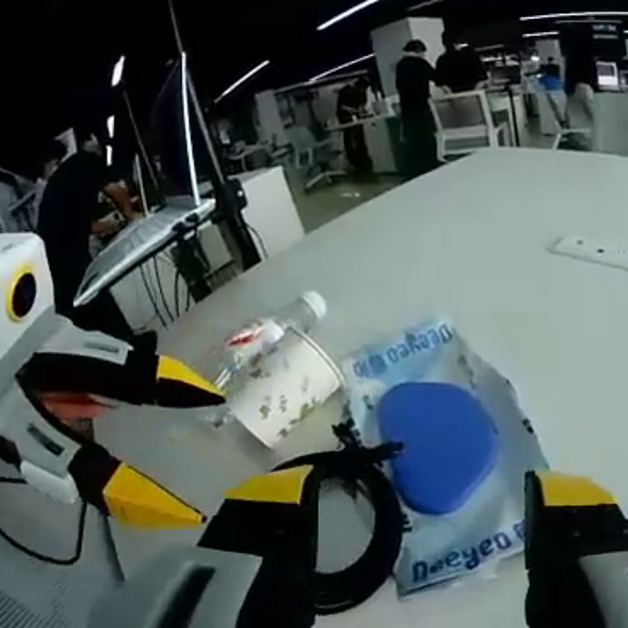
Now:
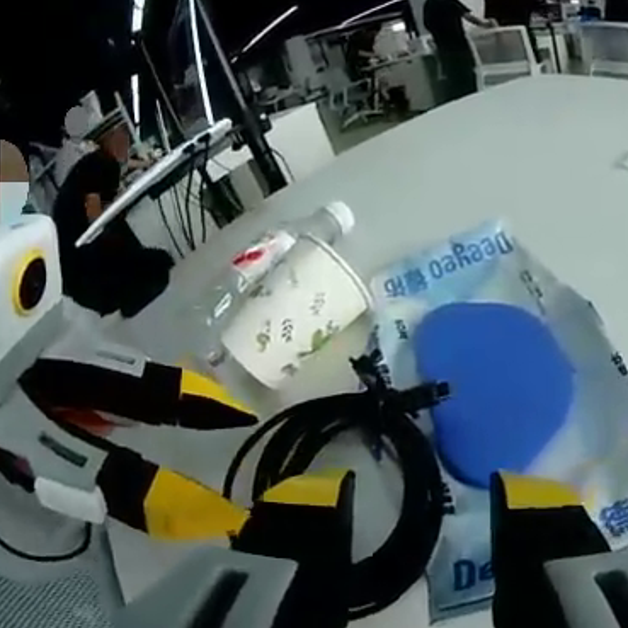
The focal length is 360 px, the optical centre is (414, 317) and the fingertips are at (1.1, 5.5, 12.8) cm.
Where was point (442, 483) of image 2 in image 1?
[402, 512]
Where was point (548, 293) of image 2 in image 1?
[478, 373]
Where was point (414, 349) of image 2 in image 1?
[378, 418]
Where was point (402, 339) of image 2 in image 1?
[369, 410]
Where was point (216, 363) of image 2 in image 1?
[219, 424]
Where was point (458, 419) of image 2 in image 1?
[411, 466]
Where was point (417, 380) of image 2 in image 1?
[381, 440]
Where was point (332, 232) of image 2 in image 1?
[307, 320]
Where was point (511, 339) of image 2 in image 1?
[449, 409]
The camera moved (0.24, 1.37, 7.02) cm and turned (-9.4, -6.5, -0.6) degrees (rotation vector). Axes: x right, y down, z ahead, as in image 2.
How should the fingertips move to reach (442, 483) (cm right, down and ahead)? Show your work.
Match in image 1: (402, 512)
Lens distortion: too large to triangulate
Depth by eye ≈ 14.3 cm
Right of the camera ≈ 1.2 cm
Down from the camera ≈ 7.2 cm
From the fingertips = (right, down, depth) − fingertips = (1.2, 7.2, 14.3) − (1.1, 5.5, 12.8) = (0.1, 1.7, 1.5) cm
Would the fingertips close on that exact spot? no
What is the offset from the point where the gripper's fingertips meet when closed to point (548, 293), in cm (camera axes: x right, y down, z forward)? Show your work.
Match in image 1: (478, 373)
Lens distortion: too large to triangulate
Depth by eye ≈ 19.7 cm
Right of the camera ≈ 7.7 cm
Down from the camera ≈ -1.4 cm
From the fingertips = (right, down, depth) − fingertips = (7.7, -1.4, 19.7) − (1.1, 5.5, 12.8) = (6.6, -6.9, 6.9) cm
Would the fingertips close on that exact spot? no
